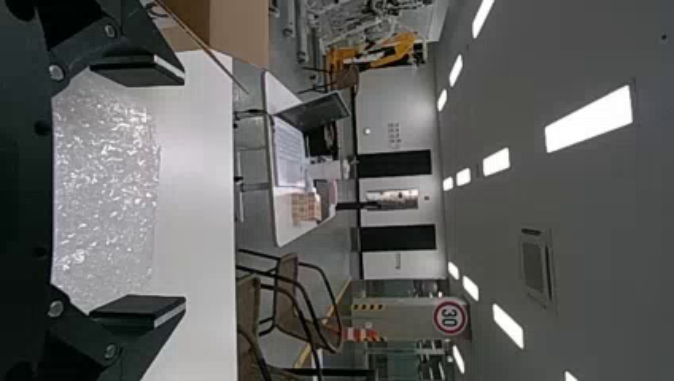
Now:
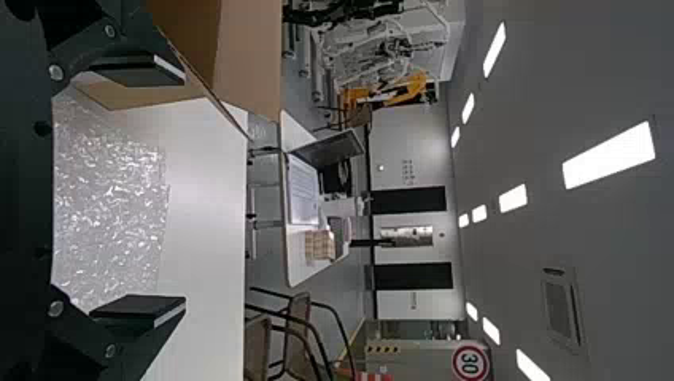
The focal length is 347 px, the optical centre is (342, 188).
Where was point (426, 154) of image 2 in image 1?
[413, 117]
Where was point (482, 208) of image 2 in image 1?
[466, 172]
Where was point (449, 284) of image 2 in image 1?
[432, 246]
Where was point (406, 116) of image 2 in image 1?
[393, 78]
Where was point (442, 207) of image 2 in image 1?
[428, 170]
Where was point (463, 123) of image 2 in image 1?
[450, 85]
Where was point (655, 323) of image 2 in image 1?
[618, 276]
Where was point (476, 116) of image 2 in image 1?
[463, 79]
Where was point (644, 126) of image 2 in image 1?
[625, 89]
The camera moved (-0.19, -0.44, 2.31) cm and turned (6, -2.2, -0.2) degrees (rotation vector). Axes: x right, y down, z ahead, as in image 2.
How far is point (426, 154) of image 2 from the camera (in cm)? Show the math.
Same point in image 1: (413, 117)
Lens distortion: small
Without the rotation = (413, 117) rotated by (-6, 2.2, 0.2) degrees = (426, 154)
Parallax in x = 426 - 426 = 0 px, too small to triangulate
Estimated depth ~ 1012.4 cm
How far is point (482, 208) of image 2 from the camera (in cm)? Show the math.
Same point in image 1: (466, 172)
Lens distortion: small
Without the rotation = (466, 172) rotated by (-6, 2.2, 0.2) degrees = (481, 209)
Parallax in x = 481 - 482 = -1 px, too small to triangulate
Estimated depth ~ 706.1 cm
